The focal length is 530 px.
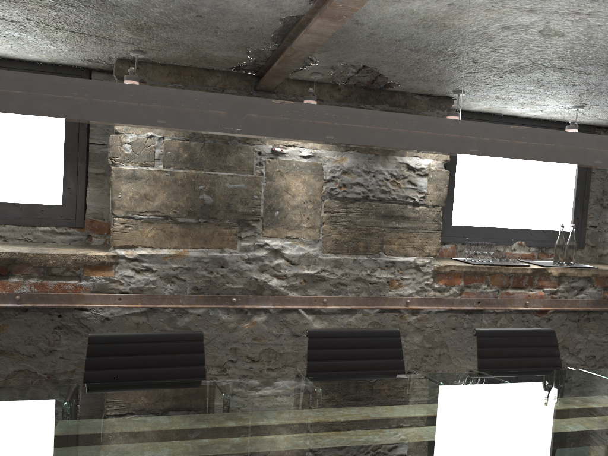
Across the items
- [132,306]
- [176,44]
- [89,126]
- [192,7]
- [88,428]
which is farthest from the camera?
[89,126]

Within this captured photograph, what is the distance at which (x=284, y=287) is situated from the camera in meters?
3.20

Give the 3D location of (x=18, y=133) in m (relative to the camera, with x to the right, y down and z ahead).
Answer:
(-1.70, -0.56, 3.13)

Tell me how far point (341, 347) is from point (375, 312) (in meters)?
0.93

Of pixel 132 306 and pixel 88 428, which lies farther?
pixel 132 306

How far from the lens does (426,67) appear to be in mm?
2699

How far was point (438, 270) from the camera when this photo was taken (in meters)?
3.44

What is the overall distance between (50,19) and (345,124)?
1.49 m

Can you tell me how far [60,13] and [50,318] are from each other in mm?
1596

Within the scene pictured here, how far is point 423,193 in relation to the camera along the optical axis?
3.39 m

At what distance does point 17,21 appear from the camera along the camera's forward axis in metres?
2.33

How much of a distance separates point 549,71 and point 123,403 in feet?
7.99

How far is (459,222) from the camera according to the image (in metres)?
3.92

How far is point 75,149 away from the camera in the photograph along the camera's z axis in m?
3.19

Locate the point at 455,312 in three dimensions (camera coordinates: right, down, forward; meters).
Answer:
(1.00, 0.56, 3.50)

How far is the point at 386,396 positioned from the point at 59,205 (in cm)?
231

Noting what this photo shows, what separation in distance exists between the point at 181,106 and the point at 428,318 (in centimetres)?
246

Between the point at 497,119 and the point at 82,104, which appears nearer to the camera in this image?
the point at 82,104

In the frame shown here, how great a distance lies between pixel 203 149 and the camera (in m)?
3.03

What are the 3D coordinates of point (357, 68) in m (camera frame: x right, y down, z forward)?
(0.29, -0.87, 2.88)

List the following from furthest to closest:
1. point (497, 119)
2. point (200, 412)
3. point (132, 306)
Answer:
point (497, 119) > point (132, 306) > point (200, 412)

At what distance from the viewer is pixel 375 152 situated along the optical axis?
3.30m

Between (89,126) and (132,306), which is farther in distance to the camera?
(89,126)
